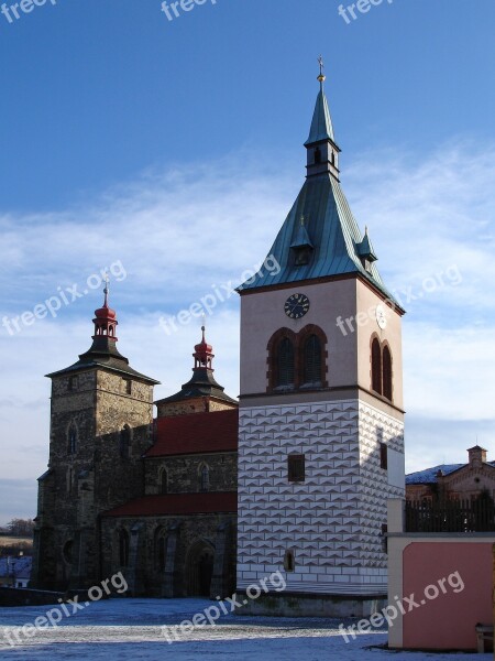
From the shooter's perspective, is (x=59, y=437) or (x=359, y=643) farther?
(x=59, y=437)

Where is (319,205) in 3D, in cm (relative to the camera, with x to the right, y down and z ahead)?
(293, -507, 3419)

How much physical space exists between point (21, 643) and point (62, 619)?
8.35 m

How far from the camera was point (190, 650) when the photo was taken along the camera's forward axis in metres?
18.6

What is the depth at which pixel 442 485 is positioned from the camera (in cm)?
5550

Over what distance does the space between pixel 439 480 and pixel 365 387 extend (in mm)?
27492

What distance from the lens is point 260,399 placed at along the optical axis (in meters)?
32.0

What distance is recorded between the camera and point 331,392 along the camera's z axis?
30609 millimetres

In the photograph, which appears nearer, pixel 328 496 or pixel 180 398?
pixel 328 496

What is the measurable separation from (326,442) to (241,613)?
688 cm

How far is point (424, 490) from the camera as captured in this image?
55469 mm

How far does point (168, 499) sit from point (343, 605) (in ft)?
56.7

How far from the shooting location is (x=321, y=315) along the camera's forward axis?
31703 mm

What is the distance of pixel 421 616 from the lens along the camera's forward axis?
19125 millimetres

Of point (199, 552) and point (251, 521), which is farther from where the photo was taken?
point (199, 552)

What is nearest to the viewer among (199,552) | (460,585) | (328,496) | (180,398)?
(460,585)

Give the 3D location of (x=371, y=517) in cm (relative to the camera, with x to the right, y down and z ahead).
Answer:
(440, 663, 2994)

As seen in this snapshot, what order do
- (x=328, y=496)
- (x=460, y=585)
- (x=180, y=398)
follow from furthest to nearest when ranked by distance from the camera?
1. (x=180, y=398)
2. (x=328, y=496)
3. (x=460, y=585)

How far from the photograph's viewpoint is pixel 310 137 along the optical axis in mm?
35594

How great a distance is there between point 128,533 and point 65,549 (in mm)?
3927

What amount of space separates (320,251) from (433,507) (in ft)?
49.6

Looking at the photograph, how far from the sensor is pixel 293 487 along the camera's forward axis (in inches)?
1201

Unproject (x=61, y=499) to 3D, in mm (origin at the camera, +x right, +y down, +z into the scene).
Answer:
(-10093, 9140, 45562)
